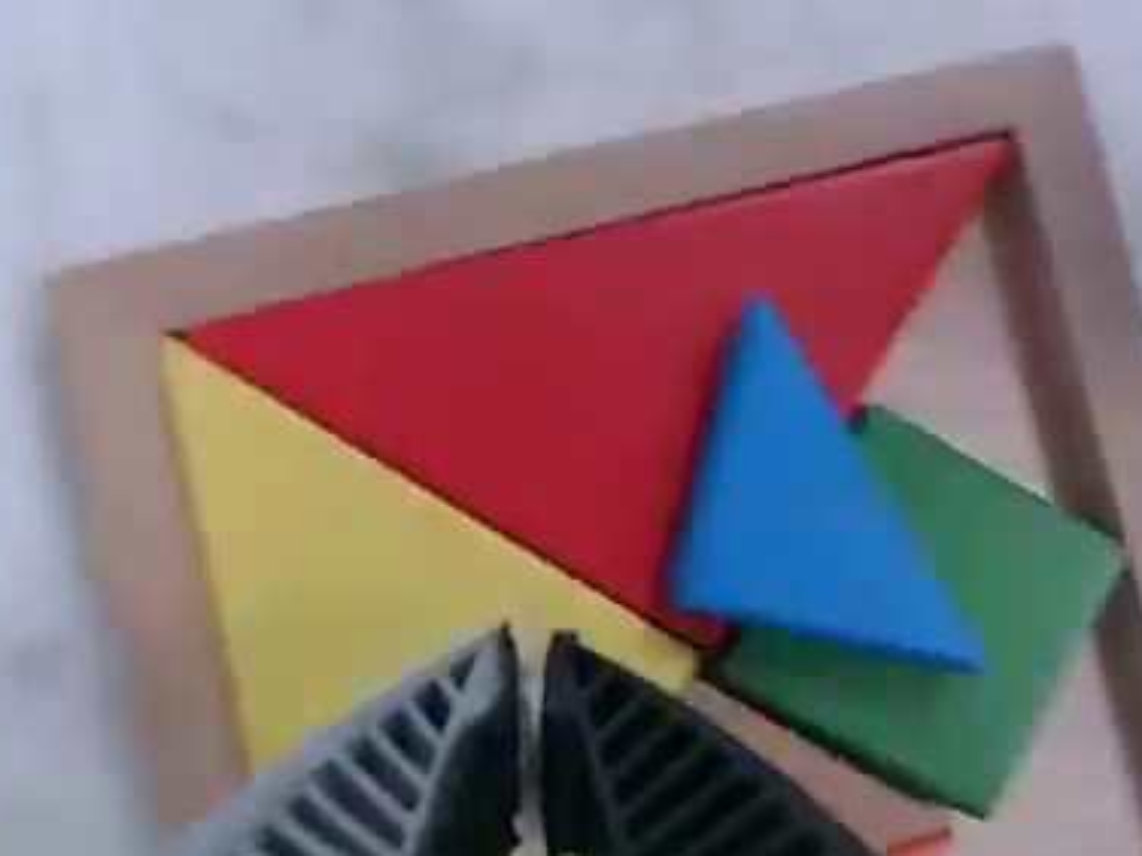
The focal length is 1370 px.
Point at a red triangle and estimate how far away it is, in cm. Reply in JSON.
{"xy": [539, 356], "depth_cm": 14.5}
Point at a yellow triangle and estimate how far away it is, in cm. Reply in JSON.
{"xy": [308, 572], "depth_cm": 14.0}
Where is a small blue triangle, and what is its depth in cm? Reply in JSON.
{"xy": [794, 508], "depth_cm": 14.0}
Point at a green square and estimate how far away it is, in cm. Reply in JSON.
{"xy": [1015, 572], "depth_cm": 14.7}
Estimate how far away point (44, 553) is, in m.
0.14
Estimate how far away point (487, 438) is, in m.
0.14
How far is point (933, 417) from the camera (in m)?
0.16
